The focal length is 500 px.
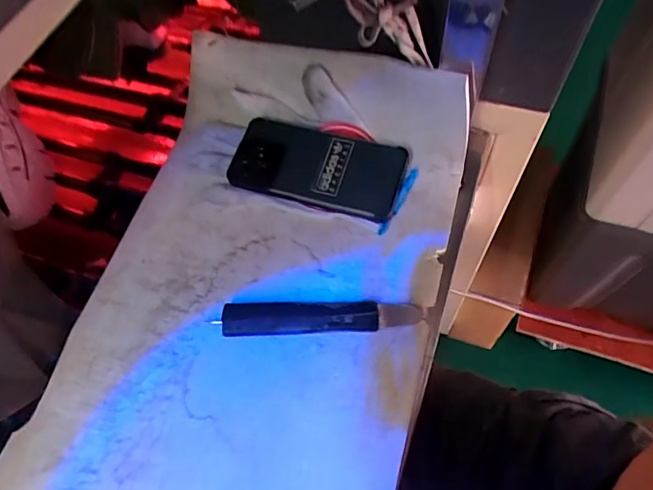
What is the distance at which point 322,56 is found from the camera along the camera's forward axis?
480mm

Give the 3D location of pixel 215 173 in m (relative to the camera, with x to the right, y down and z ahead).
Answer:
(-0.111, -0.071, 0.493)

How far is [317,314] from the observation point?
0.41 m

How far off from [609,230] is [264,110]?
0.55m

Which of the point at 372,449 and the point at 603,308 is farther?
the point at 603,308

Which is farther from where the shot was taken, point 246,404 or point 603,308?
point 603,308

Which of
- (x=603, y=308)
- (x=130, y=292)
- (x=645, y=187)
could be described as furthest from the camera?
(x=603, y=308)

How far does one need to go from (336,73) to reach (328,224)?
0.469 feet

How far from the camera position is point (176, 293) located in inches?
17.28

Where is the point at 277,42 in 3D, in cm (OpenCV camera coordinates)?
(-4.9, -20.2, 49.5)

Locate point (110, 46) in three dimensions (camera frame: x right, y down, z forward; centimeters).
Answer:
(-24.6, -22.6, 56.5)

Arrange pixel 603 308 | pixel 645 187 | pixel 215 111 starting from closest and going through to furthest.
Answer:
pixel 215 111 → pixel 645 187 → pixel 603 308

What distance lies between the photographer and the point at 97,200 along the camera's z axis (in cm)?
54.7

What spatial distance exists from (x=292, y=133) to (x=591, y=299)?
0.76m

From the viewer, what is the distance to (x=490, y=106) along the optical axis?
487 millimetres

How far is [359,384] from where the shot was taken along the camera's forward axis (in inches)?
15.55

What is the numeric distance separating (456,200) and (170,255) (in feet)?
0.90

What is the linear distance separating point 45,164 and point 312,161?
0.995ft

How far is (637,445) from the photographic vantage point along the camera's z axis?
469 millimetres

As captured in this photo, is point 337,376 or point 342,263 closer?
point 337,376

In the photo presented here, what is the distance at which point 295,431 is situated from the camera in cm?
38.3

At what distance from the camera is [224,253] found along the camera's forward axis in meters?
0.46

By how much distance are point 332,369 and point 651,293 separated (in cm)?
75.0
